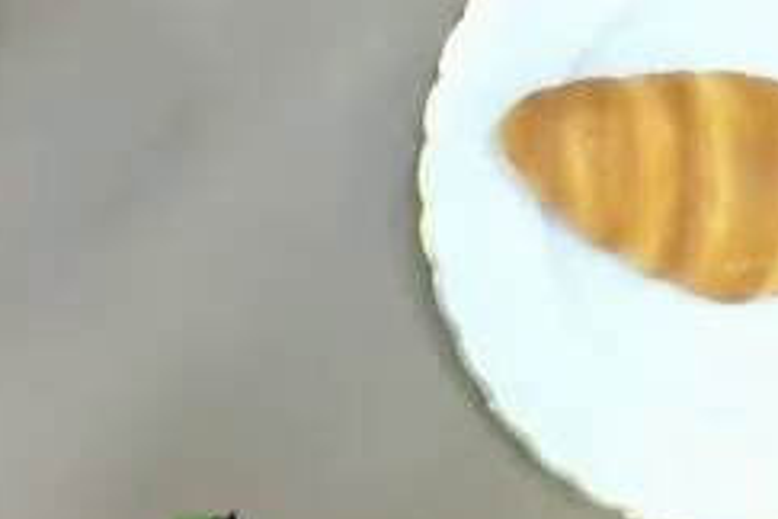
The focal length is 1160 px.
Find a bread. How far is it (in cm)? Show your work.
Location: (721, 181)
Edges: (660, 279), (764, 77)
Size in pixels = sqrt((764 - 660)^2 + (279 - 77)^2) = 227 px
True size: about 6.9 cm
Depth = focal length * true size / size in pixels = 1160 * 6.9 / 227 = 35.3 cm
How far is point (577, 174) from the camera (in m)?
0.34
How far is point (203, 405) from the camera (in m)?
0.34
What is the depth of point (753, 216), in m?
0.33
